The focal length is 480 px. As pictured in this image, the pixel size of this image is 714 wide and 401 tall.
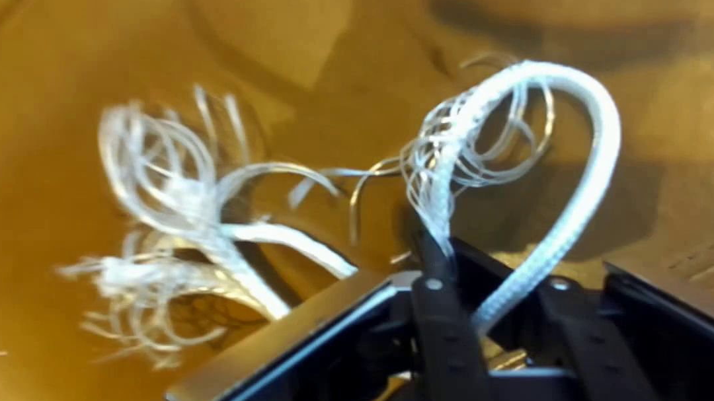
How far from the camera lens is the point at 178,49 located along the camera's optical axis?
179 millimetres

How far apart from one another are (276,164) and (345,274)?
48 mm

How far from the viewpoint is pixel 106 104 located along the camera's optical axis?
0.19 meters

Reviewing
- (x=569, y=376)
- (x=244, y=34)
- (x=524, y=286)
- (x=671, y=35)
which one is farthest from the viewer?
(x=244, y=34)

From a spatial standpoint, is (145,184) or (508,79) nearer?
(508,79)

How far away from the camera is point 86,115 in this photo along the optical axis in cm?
19.1

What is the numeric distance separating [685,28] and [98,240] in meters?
0.22

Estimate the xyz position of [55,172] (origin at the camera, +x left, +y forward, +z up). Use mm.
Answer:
(122, 198, 11)

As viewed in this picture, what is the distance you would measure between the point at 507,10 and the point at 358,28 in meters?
0.05

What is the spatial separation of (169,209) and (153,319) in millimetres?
49

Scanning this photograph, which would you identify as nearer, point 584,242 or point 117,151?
point 584,242

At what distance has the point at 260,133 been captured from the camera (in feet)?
0.59

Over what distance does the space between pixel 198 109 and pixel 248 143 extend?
23 millimetres

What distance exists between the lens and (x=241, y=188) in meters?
0.18

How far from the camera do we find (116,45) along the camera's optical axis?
18.4 centimetres

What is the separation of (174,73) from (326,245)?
8.5cm

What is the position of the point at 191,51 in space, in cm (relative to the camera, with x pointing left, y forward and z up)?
(6.0, 17.8, 5.4)

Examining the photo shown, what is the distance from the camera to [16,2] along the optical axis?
190 mm

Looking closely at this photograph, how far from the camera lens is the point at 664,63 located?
15.1cm

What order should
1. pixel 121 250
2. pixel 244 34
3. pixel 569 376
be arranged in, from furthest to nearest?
pixel 121 250 → pixel 244 34 → pixel 569 376

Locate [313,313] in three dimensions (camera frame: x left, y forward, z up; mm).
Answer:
(10, 112, -26)

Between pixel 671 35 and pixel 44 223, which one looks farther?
pixel 44 223

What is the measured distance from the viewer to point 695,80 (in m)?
0.15
